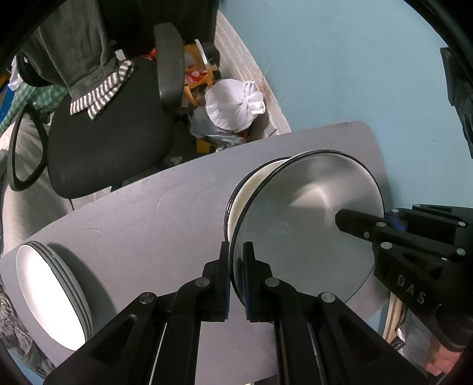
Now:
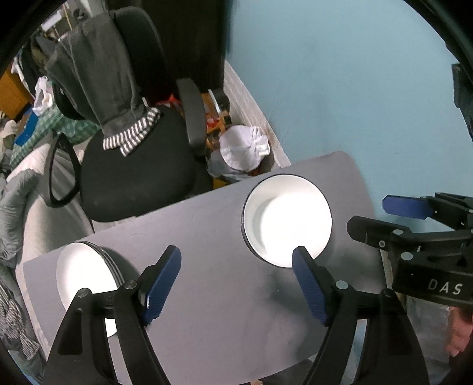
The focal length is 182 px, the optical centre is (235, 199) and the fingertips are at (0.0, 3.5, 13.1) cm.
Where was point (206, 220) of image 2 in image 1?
[178, 208]
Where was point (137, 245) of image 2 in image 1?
[93, 243]
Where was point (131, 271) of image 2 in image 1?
[89, 276]
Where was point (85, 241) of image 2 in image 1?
[34, 242]
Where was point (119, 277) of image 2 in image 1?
[73, 288]
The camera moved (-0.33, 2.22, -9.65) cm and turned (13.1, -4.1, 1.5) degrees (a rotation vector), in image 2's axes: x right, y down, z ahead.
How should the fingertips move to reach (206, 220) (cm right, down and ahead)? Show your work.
Match in image 1: (178, 208)
Lens distortion: small
Without the rotation = (178, 208) rotated by (-13.1, 4.1, -1.5) degrees = (191, 252)
Parallax in y = 252 - 220 = 32 px
Pixels from centre = 252 - 199 = 53 px
Depth = (focal length * move down - pixels from centre * move ahead) / parallax = (182 * 2.22 - 53 * (-9.65)) / 32 = (404.04 - (-511.45)) / 32 = 915.49 / 32 = 28.6 cm
Right of the camera = (x - centre x) * depth / focal length = (206 - 235) * 28.6 / 182 = -4.6 cm
Down from the camera = (y - centre y) * depth / focal length = (220 - 199) * 28.6 / 182 = 3.3 cm
Offset = (right, down, depth) - fingertips = (-4.6, 3.3, 28.6) - (0.0, 3.5, 13.1) = (-4.6, -0.2, 15.5) cm
Would closing now pinch that exact spot? no
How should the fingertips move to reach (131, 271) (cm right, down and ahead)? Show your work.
Match in image 1: (89, 276)
Lens distortion: too large to triangulate
Depth by eye ≈ 25.2 cm
Right of the camera ≈ -17.5 cm
Down from the camera ≈ 12.1 cm
Offset = (right, down, depth) - fingertips = (-17.5, 12.1, 25.2) - (0.0, 3.5, 13.1) = (-17.5, 8.6, 12.1) cm
Would closing now pinch that exact spot? no
